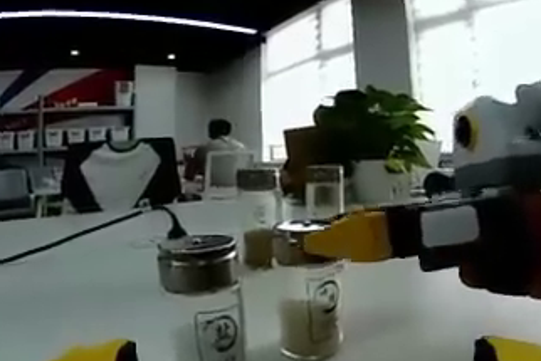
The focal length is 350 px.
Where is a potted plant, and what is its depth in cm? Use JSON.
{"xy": [373, 131], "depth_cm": 102.2}
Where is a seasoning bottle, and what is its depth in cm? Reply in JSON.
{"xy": [199, 266], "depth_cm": 16.5}
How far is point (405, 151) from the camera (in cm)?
107.5
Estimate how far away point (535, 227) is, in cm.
17.9
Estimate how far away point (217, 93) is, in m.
5.441
